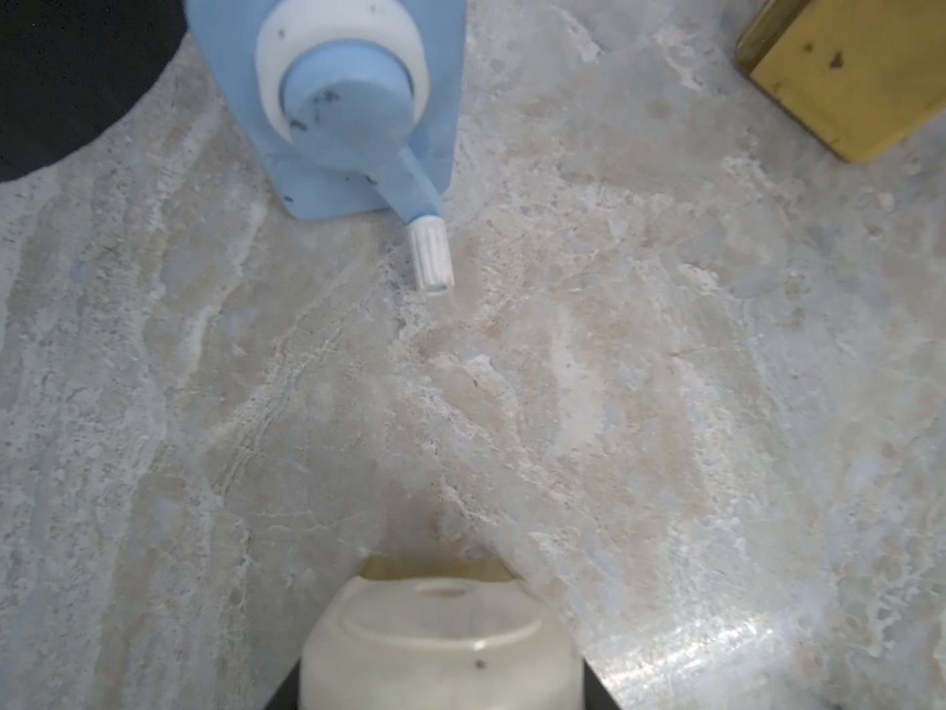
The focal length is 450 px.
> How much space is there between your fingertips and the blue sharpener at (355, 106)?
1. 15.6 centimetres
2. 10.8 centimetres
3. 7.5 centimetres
2
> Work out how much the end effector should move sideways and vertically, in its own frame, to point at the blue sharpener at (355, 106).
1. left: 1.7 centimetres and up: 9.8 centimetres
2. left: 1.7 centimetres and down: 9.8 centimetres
1
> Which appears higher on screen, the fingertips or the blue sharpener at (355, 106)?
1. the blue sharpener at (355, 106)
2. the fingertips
1
